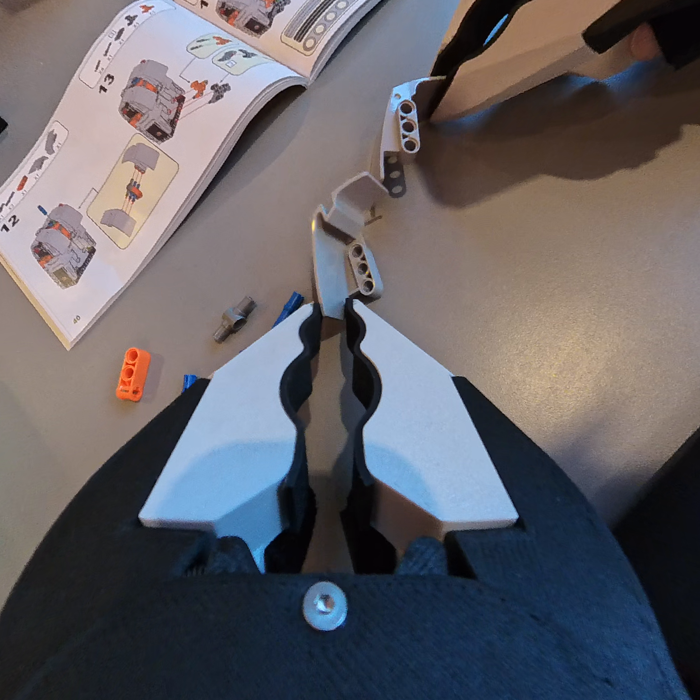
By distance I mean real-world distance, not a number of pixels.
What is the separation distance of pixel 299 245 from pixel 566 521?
145 mm

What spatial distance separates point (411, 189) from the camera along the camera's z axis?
168 millimetres

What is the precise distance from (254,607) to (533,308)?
0.136 metres

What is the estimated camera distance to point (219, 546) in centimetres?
6.0

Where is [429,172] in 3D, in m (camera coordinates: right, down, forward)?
(0.035, -0.079, 0.168)

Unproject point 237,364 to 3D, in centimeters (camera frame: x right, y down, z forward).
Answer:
(-3.0, 0.4, 9.9)

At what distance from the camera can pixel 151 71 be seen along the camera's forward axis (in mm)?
195

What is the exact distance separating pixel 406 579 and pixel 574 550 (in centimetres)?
2.8

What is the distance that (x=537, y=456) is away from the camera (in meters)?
0.077

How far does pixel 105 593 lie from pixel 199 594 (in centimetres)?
1.6

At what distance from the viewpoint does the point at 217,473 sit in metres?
0.072

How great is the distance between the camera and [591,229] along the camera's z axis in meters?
0.149

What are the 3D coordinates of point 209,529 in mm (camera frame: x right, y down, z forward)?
(-24, 30, 64)

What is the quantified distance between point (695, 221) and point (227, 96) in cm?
20.2

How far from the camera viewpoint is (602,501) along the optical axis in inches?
5.08

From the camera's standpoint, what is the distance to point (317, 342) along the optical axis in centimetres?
12.5

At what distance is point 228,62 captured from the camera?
0.607 feet

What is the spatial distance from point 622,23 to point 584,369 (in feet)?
0.343
